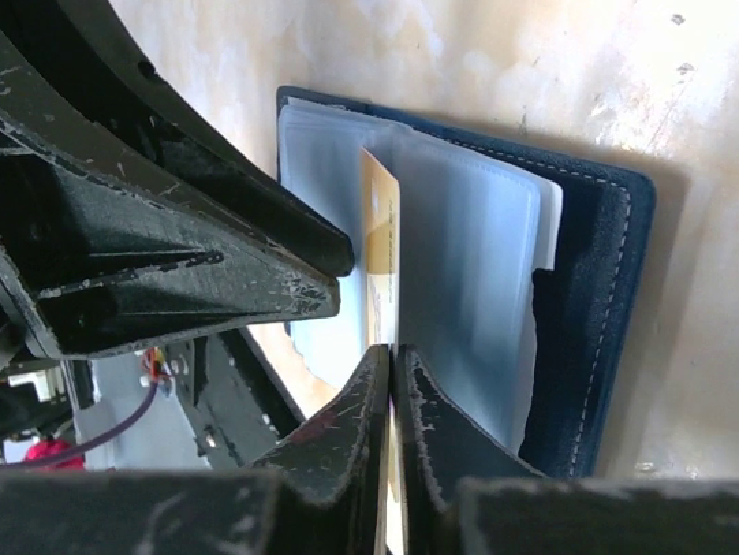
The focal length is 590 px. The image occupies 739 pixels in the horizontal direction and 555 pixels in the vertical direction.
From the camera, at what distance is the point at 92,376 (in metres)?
0.868

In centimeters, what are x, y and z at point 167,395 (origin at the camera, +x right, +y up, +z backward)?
(-16.3, -9.6, -49.1)

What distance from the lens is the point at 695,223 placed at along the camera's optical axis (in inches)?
4.09

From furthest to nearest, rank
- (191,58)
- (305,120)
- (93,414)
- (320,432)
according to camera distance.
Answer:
(93,414) → (191,58) → (305,120) → (320,432)

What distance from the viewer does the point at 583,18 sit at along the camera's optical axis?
0.375ft

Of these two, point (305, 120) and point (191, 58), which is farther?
point (191, 58)

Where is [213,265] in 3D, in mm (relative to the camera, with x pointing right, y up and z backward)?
(-41, 3, -160)

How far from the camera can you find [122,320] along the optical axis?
6.88 inches

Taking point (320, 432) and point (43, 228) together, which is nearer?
point (320, 432)

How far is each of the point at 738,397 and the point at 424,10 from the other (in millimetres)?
117

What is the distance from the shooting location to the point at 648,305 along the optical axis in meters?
0.116

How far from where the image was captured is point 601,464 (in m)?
0.134

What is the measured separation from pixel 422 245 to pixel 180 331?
0.074 metres

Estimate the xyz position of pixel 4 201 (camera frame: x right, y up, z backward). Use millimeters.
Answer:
(-88, 18, -148)

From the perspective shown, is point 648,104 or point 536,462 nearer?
point 648,104

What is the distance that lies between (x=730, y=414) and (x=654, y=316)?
23mm

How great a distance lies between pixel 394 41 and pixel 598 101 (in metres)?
0.070

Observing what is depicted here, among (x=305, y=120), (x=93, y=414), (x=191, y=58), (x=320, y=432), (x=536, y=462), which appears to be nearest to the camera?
(x=320, y=432)

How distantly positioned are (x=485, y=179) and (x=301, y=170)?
9.0 cm

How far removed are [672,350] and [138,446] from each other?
0.651m

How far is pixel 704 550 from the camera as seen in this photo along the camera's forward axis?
0.030m

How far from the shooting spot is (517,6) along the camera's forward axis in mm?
127

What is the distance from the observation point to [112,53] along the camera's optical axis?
0.168 metres
